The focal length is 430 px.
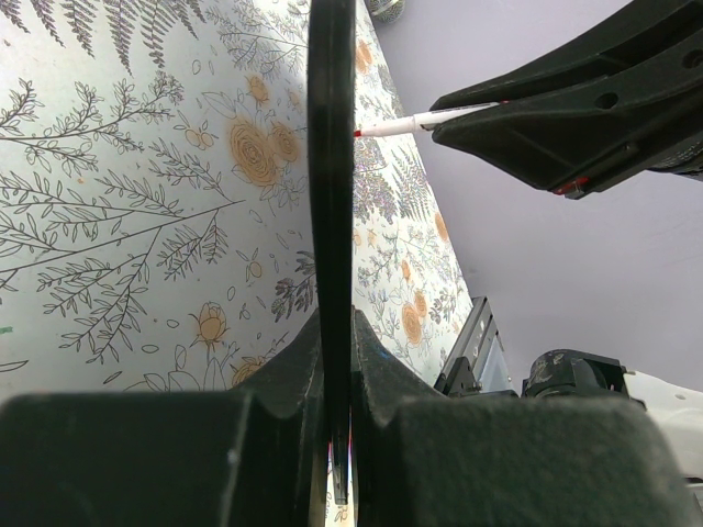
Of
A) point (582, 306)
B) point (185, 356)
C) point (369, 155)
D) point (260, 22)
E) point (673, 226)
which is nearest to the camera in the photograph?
point (185, 356)

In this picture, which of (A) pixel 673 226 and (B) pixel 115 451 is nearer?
(B) pixel 115 451

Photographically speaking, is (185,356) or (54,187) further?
(185,356)

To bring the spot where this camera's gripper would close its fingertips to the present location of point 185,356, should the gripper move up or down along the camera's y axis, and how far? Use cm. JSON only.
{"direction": "down", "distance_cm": 2.0}

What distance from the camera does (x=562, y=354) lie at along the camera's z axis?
378 mm

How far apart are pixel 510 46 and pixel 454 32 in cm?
7.8

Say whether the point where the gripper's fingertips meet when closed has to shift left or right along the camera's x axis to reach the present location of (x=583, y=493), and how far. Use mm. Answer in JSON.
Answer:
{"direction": "right", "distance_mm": 18}

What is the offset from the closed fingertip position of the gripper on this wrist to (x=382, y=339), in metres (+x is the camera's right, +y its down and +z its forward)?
(0.033, 0.040, 0.197)

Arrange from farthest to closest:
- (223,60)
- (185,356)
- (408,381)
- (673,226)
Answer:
(673,226)
(223,60)
(185,356)
(408,381)

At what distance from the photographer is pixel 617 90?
0.644 ft

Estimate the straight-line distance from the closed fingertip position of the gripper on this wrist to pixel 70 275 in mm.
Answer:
97

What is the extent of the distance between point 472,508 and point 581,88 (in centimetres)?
23.2

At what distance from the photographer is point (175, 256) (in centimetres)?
19.4

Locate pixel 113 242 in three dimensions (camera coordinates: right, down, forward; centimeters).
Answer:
(-9.1, -1.0, 17.0)

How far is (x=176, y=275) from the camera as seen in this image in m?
0.192

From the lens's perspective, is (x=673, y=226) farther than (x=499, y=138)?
Yes

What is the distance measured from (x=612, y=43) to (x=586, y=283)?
463mm

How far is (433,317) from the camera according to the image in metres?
0.461

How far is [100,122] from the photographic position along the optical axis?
180 mm

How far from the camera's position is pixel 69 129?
6.59 inches

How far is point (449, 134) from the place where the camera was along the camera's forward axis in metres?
0.228

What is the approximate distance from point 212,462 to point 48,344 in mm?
138

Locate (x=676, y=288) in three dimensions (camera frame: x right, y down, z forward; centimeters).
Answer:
(43.3, 2.7, 55.2)

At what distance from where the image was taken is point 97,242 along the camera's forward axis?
0.540 feet

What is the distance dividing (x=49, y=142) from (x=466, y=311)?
0.508 meters

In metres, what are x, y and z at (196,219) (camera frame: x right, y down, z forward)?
(-0.072, -0.024, 0.212)

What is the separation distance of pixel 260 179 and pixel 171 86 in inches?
2.78
